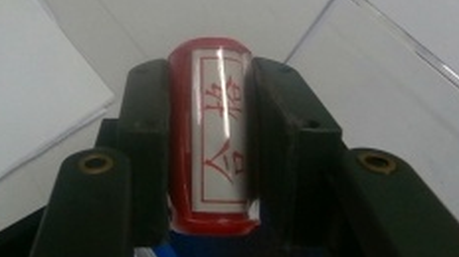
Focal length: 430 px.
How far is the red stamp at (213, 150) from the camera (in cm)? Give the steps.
Actual size ~ 4.4 cm
Opposite edges: (212, 38), (215, 234)
Size in the image = sqrt((215 - 212)**2 + (234 - 38)**2) = 196 px
Depth = focal length * actual size / size in the image = 430 * 4.4 / 196 = 9.7 cm
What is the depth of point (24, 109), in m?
0.24
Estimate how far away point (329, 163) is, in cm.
7.5
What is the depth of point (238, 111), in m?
0.10
